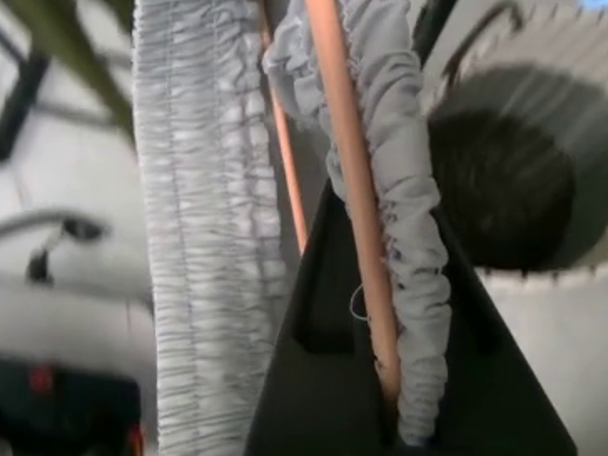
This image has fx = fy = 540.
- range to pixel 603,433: 42 in
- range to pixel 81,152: 44 in
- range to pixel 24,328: 31 in
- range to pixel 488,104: 38 in
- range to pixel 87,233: 42 in
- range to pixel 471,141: 42 in
